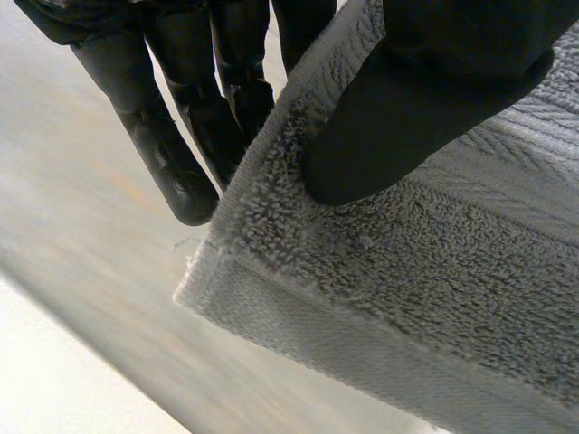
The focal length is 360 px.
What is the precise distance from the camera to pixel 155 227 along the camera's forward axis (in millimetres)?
555

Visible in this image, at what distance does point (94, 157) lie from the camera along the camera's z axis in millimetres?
564

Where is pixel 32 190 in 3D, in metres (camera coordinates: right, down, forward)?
(-0.413, -0.048, 0.562)

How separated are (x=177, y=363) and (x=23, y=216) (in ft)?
1.108

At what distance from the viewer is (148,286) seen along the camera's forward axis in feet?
1.804

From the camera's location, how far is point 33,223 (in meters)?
0.559

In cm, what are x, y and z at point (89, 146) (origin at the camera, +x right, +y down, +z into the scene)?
(-32.3, -11.7, 56.5)

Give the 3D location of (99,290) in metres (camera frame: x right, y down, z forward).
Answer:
(-0.299, 0.111, 0.551)

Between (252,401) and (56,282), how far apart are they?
1.174 ft

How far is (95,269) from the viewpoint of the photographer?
55.4 centimetres

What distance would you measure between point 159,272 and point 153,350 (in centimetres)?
12.0

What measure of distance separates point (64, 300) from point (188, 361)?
0.712 ft

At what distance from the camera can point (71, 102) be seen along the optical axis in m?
0.570

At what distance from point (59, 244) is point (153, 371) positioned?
0.815 ft

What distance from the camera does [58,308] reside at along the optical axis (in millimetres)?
550

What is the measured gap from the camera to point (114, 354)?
544 millimetres

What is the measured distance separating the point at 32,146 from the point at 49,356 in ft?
1.092

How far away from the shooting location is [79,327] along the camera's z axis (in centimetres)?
54.7
